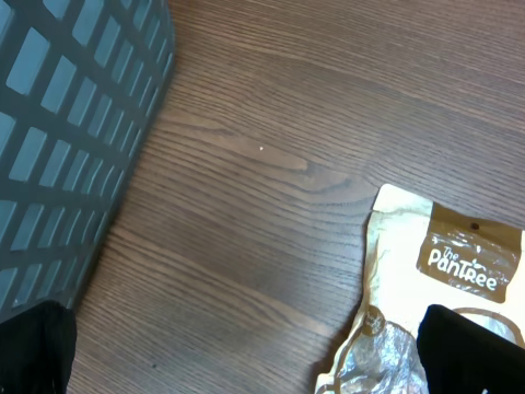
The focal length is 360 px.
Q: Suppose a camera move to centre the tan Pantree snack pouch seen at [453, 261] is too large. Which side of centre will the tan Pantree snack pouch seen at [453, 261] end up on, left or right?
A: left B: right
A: A
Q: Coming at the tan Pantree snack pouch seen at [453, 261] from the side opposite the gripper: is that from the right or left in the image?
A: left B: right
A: B
